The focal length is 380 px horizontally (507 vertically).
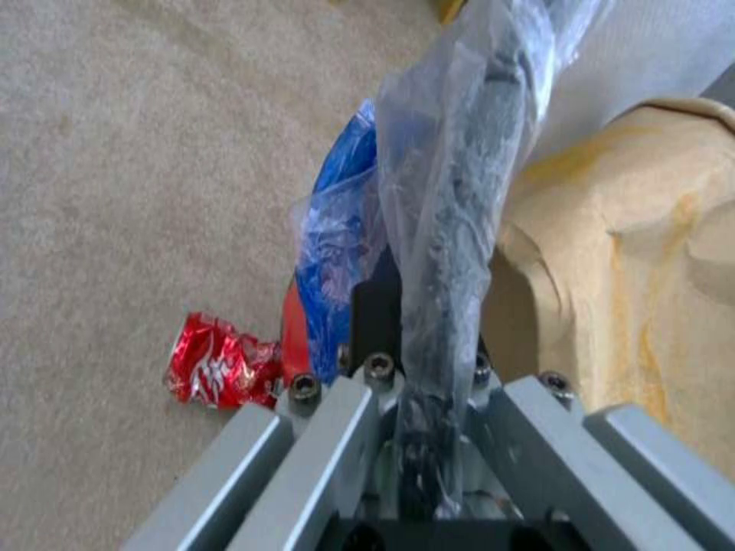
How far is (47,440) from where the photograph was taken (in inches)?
11.44

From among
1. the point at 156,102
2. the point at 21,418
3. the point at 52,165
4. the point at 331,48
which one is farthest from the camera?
the point at 331,48

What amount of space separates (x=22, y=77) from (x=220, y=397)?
320 millimetres

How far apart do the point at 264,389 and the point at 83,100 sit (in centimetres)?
30.9

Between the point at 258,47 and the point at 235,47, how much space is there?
0.039 m

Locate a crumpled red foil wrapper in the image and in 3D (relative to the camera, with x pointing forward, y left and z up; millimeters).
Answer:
(218,360), at (339, 134, -60)

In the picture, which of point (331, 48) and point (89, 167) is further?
point (331, 48)

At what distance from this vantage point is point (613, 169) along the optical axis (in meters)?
0.101

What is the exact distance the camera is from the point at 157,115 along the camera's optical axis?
44.2 cm

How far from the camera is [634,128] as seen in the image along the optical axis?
0.112 meters

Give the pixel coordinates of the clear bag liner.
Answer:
[452, 192]

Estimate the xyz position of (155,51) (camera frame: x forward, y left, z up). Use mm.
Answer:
(473, 268, 211)

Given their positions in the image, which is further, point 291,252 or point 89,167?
point 291,252

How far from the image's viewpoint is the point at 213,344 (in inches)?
13.22

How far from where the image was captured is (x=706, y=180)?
0.094 meters

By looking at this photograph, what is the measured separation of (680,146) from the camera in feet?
0.327

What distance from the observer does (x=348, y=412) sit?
7.8 cm

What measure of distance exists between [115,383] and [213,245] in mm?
143

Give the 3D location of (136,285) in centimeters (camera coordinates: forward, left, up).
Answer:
(36.4, 22.4, -0.9)
